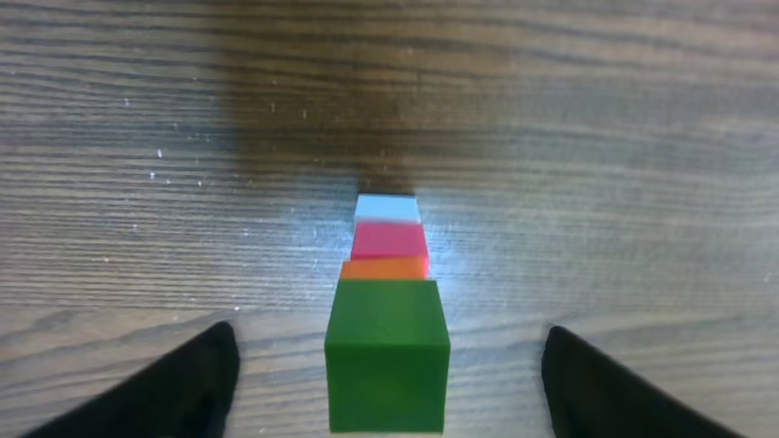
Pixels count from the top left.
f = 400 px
**Question:** By the rule that equal-sized things look smaller with distance, which of two equal-sized objects at these positions would seem largest, the red cube @ (390,239) or the green cube @ (388,353)?
[1] the green cube [2] the red cube
**Answer:** [1]

**Question:** If the lens is focused on the red cube @ (390,239), should I tell the photographer to turn the focus farther or nearer to sharpen the green cube @ (388,353)?
[1] farther [2] nearer
**Answer:** [2]

